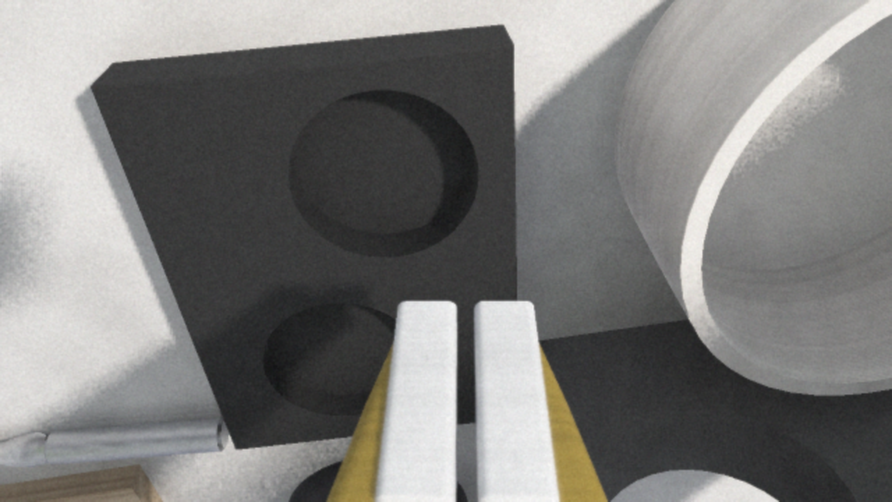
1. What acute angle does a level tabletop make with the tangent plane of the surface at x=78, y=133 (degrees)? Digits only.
0
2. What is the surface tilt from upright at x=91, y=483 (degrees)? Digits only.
0
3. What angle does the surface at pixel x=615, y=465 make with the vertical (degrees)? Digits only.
52
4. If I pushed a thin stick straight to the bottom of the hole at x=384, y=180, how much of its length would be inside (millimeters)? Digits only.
10
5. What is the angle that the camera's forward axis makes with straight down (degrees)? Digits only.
35
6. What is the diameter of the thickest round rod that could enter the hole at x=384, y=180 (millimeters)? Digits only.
39
